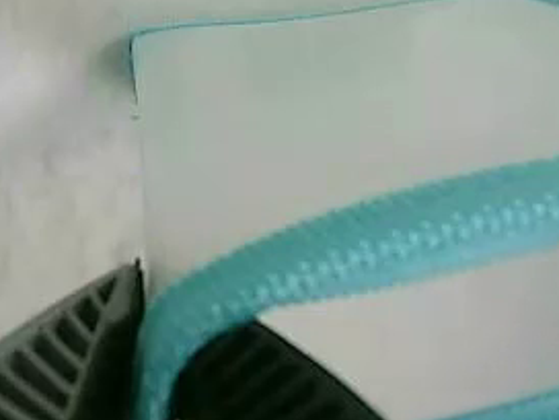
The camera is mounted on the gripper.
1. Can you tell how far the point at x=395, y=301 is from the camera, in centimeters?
26.8 centimeters or so.
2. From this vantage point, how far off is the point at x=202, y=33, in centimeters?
Depth: 28.2 centimeters.
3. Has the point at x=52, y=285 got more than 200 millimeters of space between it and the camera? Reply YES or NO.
YES
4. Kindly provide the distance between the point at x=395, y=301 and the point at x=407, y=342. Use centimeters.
Best guess: 1.2 centimeters.
